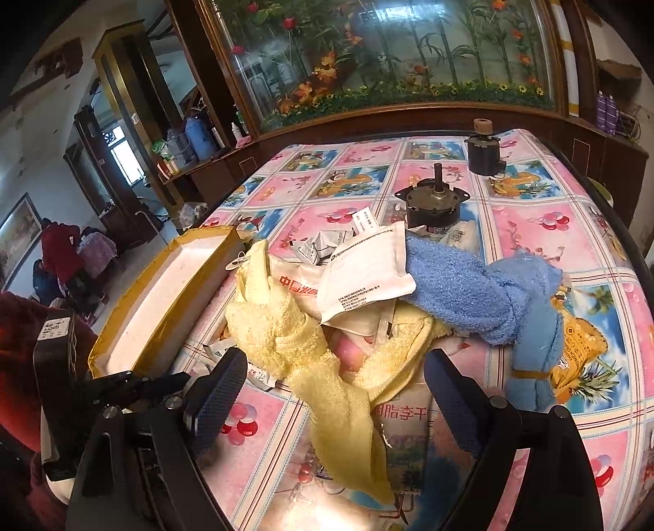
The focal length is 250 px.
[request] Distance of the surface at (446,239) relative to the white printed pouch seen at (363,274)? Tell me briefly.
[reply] Looks like 2.4 in.
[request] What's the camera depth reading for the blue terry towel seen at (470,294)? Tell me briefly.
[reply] Maybe 5.1 in.
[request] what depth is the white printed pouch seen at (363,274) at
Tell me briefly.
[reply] It's 6.4 in away.
